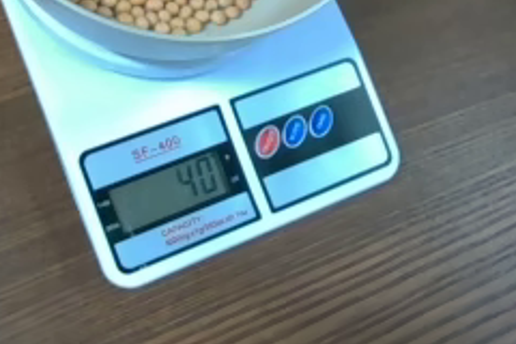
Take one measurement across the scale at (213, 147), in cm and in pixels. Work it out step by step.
Actual size: about 14.8 cm
Opposite edges: (50, 124), (339, 13)
Size in the image = sqrt((339 - 50)^2 + (124 - 13)^2) = 310 px
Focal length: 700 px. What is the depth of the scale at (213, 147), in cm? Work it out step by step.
Distance from the camera = focal length * actual size / size in the image = 700 * 14.8 / 310 = 33.4 cm
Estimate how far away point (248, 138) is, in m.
0.320
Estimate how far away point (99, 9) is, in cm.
29.4
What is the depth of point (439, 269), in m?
0.344
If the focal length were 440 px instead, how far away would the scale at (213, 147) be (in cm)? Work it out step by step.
Distance from the camera = focal length * actual size / size in the image = 440 * 14.8 / 310 = 21.0 cm
